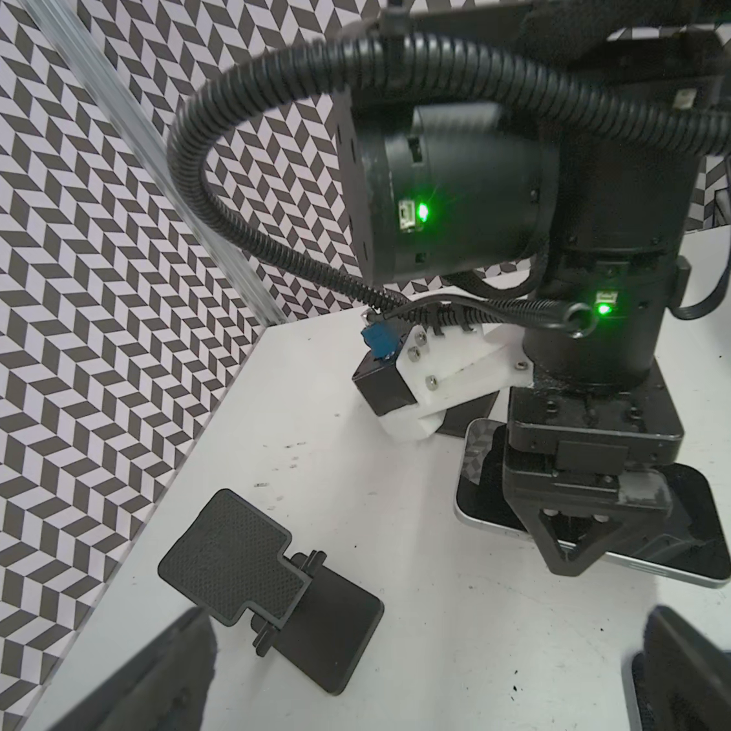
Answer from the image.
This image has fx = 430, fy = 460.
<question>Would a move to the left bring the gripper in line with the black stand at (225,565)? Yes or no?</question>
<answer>Yes</answer>
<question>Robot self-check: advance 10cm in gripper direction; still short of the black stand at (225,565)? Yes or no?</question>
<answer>Yes</answer>
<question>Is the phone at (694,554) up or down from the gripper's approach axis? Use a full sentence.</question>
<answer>For pointing at the phone at (694,554), the required vertical shift in the gripper frame is down.</answer>
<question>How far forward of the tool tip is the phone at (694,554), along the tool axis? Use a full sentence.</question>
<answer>In the gripper's forward direction, the gap from the tips to the phone at (694,554) measures 9.8cm.</answer>
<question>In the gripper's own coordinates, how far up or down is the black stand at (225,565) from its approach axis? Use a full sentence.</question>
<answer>For the arm to point straight at the black stand at (225,565), its up/down shift in the tool frame is 16.6cm down.</answer>
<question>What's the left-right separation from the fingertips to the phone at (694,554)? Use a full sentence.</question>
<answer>The off-center distance of the phone at (694,554) from the gripper centerline is 14.5cm right.</answer>
